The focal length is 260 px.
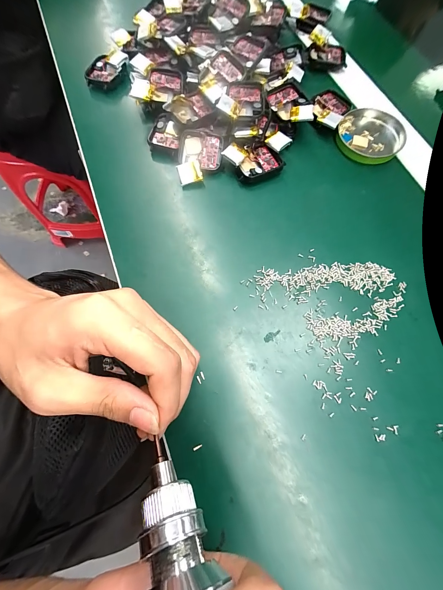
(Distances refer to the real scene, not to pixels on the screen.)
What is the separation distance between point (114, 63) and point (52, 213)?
3.073 feet

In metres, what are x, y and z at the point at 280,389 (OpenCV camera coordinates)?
(0.043, 0.070, 0.189)

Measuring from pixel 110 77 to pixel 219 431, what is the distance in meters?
0.378

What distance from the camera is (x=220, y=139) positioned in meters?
0.247

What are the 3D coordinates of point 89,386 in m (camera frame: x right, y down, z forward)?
(-0.065, 0.045, 0.126)

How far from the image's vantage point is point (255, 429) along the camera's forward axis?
181 mm

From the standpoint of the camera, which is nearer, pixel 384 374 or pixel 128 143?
pixel 384 374

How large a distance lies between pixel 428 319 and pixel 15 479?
0.396 m

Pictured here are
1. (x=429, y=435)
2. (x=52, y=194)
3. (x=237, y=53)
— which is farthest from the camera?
(x=52, y=194)

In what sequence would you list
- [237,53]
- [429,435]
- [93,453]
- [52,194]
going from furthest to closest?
[52,194] > [237,53] > [93,453] > [429,435]

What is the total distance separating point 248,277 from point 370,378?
4.73 inches

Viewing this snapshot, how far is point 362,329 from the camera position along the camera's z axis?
20.2 centimetres

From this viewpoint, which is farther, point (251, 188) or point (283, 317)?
point (251, 188)

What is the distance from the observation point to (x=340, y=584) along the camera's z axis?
0.153m

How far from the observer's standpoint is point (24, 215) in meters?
1.029

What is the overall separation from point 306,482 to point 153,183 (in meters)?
0.278

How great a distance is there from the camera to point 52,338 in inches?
4.63

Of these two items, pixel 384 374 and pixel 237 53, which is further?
pixel 237 53

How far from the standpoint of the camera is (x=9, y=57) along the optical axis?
0.438 m

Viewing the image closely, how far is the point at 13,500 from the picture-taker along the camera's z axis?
0.772 feet

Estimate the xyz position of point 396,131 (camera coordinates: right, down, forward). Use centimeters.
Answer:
(18.0, -16.9, 26.4)

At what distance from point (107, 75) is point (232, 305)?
0.299 meters

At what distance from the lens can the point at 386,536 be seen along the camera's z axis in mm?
162
